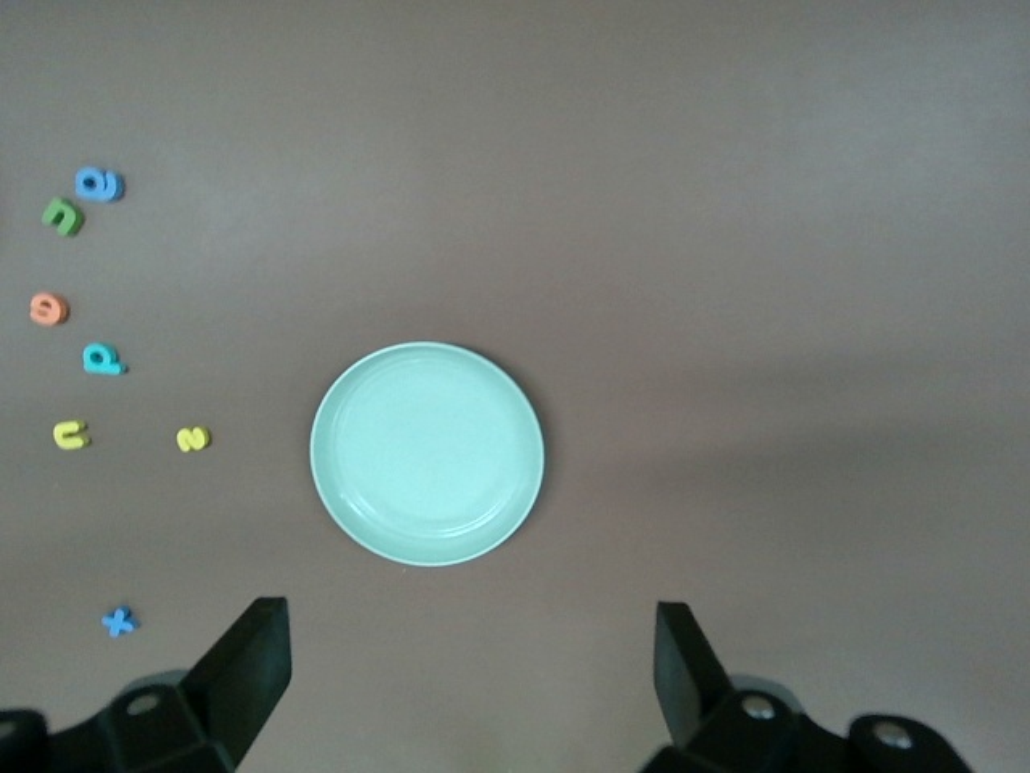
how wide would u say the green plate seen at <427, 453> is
0.201 meters
